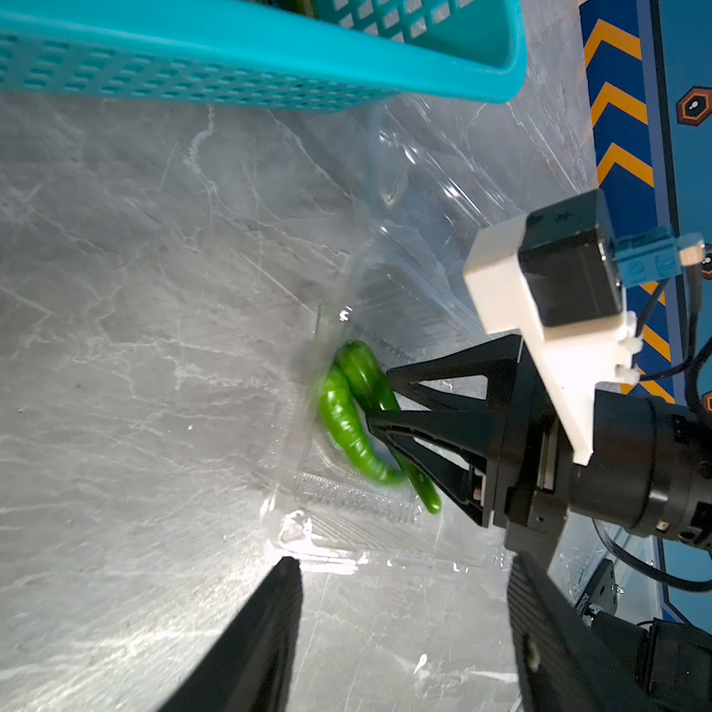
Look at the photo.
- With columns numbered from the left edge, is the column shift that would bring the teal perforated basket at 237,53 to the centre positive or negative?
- Positive
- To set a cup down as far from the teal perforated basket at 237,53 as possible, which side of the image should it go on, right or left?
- Right
